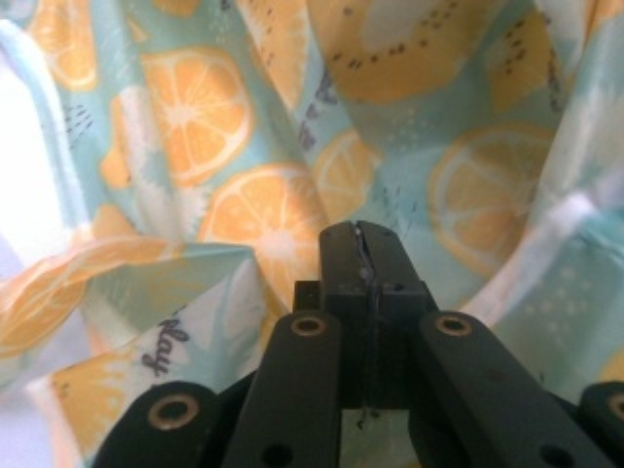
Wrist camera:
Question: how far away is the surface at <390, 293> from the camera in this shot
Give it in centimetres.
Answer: It's 7.8 cm away.

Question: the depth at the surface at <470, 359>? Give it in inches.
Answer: The depth is 2.4 in.

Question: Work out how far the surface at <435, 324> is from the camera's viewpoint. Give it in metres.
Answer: Its depth is about 0.070 m.

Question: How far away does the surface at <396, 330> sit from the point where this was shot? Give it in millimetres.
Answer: 79 mm or so.

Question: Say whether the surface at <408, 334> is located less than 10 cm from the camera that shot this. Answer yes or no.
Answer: Yes.

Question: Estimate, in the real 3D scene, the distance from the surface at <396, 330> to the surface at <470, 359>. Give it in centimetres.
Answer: Close to 1.9 cm.

